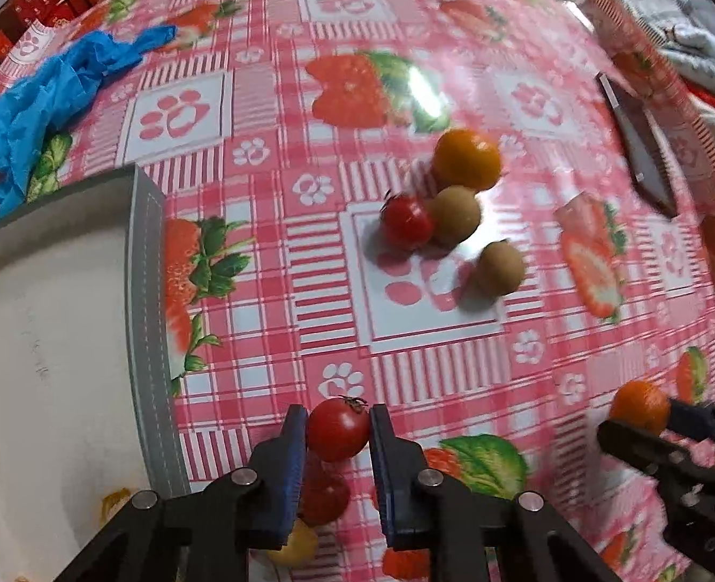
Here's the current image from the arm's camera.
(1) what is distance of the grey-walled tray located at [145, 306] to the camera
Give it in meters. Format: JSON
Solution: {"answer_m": 0.115}
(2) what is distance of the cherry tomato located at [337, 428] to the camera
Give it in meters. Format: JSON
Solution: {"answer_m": 0.106}
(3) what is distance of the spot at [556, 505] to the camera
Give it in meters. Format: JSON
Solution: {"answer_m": 0.137}
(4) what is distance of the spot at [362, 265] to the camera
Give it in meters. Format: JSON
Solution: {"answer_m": 0.153}
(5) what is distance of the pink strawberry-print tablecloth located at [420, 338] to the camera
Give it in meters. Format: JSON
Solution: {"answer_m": 0.149}
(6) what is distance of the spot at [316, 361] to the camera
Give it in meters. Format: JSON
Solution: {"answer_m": 0.141}
